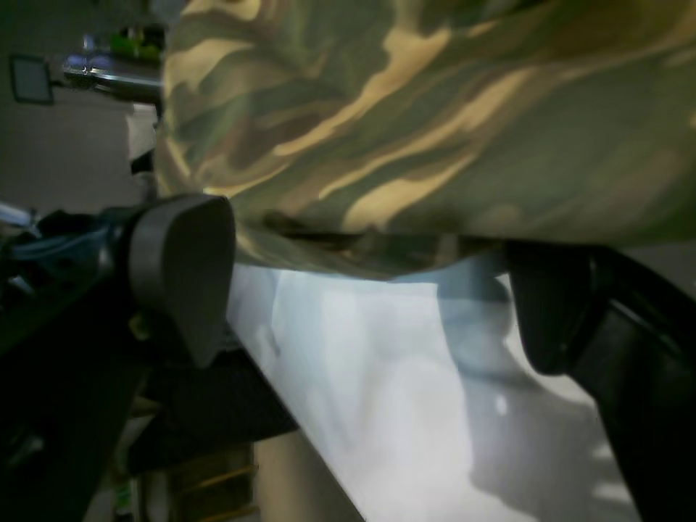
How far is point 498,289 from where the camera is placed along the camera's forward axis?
0.142 metres

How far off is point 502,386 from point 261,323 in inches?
12.86

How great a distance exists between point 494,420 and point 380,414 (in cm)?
8.6

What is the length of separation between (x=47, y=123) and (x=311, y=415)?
3.964 meters

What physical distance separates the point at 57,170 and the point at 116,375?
13.258 ft

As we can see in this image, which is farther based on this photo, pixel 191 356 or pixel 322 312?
pixel 322 312

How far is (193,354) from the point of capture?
0.079 meters

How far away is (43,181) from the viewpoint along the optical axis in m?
3.295

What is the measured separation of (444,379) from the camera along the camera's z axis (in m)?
0.172

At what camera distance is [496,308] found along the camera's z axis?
0.143 meters

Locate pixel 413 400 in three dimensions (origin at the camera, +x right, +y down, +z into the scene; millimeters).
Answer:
(32, 69, 194)

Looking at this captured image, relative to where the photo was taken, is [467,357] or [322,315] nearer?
[467,357]

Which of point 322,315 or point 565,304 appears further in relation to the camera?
point 322,315

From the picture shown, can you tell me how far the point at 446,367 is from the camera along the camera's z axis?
0.558 feet

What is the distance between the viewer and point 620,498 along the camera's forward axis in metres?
0.108

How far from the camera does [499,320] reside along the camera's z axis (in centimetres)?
14.3

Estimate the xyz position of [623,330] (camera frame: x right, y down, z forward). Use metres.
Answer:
(0.043, 0.011, 0.060)

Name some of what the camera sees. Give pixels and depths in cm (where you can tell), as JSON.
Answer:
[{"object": "t-shirt", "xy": [481, 123]}, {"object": "worktop", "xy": [372, 376], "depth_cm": 22.7}]
